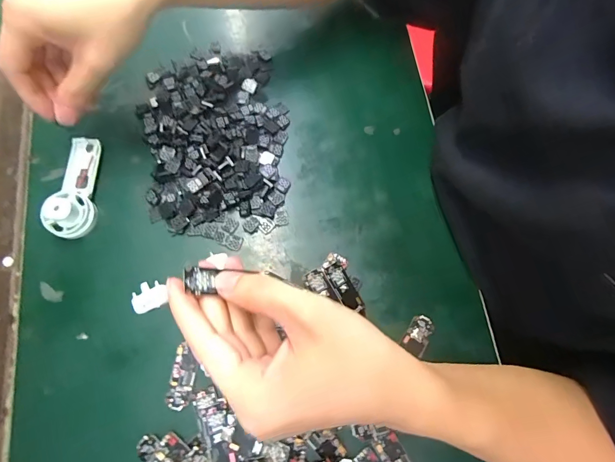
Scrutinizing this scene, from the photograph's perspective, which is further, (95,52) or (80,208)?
(80,208)

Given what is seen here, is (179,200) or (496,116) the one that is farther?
(179,200)

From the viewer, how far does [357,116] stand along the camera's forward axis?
0.372 meters

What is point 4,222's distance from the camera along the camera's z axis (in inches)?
12.98

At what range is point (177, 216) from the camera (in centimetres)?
32.8

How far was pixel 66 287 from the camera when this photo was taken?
31.3 centimetres

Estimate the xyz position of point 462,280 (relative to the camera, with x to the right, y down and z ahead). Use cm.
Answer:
(14.0, 4.5, 32.9)

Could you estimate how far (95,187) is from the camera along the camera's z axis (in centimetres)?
33.5

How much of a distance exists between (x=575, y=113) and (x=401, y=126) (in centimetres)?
19.1

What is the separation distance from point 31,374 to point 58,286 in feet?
0.235

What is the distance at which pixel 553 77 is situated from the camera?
19.5 centimetres

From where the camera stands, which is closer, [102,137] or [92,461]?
[92,461]

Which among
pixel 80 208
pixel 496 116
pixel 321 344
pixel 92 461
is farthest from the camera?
pixel 80 208

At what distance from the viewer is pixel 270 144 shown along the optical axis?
0.355 metres

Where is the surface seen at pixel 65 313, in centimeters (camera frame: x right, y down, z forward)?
(-20.5, 7.0, 30.8)

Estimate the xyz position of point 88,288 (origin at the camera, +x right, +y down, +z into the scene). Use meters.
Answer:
(-0.188, 0.049, 0.313)

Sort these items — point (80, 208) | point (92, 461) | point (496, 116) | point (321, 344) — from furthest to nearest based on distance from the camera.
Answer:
point (80, 208) > point (92, 461) > point (496, 116) > point (321, 344)

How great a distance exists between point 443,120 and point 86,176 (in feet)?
1.113

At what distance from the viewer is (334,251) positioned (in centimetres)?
33.2

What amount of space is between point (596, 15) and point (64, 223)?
1.251 ft

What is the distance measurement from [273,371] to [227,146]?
235mm

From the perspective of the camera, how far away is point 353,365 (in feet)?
0.582

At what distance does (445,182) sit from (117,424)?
350mm
